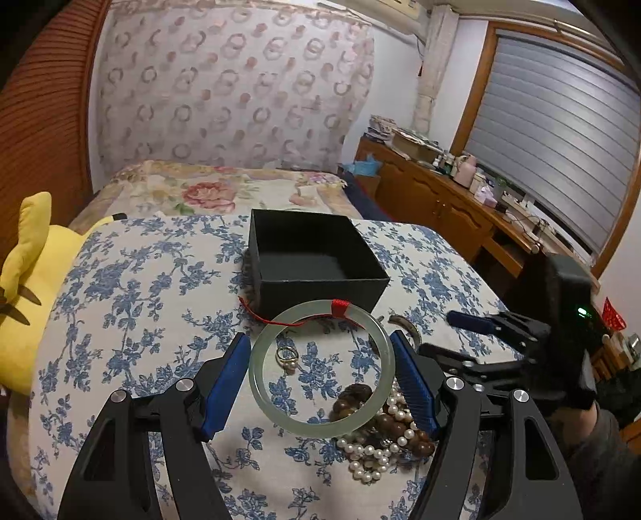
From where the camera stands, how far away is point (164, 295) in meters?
0.222

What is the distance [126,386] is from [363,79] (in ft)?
7.945

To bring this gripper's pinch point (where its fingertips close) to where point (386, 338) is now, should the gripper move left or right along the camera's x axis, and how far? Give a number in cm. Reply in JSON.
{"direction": "right", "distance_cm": 3.1}

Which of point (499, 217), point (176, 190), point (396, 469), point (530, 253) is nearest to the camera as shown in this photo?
point (396, 469)

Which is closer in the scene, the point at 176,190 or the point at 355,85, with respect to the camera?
the point at 176,190

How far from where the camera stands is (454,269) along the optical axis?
418 millimetres

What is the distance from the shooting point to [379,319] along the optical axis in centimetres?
27.2

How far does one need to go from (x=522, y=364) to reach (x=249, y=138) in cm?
213.6

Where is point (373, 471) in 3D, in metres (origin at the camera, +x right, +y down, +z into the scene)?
(0.041, 0.152, 0.139)

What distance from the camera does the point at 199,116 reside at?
1.459m

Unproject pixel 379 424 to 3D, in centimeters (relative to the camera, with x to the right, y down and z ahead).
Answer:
(4.3, 11.1, 15.2)

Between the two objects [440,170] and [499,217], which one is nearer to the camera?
[499,217]

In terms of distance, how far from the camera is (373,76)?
1677 mm

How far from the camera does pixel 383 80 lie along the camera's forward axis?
67.72 inches

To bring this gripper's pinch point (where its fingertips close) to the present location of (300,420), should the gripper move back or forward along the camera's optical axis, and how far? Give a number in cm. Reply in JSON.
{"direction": "forward", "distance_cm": 3.8}

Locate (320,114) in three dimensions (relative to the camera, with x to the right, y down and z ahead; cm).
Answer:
(0.6, -135.7, 180.2)

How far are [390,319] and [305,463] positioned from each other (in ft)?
0.609

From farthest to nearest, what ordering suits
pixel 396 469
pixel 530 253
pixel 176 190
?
pixel 176 190
pixel 530 253
pixel 396 469

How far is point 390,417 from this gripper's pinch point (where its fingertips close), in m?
0.093

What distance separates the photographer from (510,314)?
21.0cm

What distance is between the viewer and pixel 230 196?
101.3cm

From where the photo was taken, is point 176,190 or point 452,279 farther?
point 176,190

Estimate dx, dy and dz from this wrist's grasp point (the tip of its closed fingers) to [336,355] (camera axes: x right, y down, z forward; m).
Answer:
(0.016, 0.044, 0.096)

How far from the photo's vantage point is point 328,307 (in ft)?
0.420

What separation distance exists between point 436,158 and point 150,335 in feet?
6.735

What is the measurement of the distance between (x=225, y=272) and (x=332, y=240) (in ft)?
0.488

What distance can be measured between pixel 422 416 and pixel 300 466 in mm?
125
